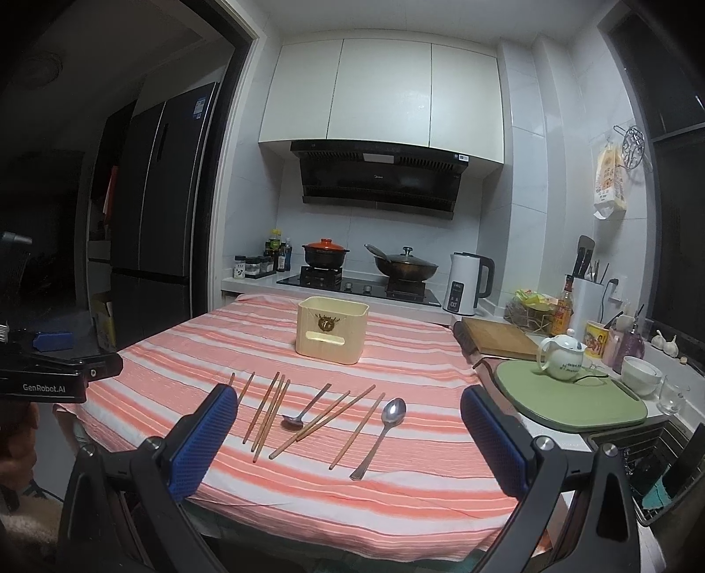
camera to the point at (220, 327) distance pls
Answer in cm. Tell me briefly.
In this image, the depth of the point at (220, 327) is roughly 76.1 centimetres.
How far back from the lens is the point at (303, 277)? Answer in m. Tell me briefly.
The distance from the camera to the point at (303, 277) is 1.360 metres.
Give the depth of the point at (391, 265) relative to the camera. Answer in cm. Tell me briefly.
Along the camera's viewing axis, the point at (391, 265) is 123.7 centimetres out.
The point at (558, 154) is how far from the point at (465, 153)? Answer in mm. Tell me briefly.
The point at (465, 153) and the point at (558, 154) are 463 millimetres apart.
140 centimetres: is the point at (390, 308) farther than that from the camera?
no
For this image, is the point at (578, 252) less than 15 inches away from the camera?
no
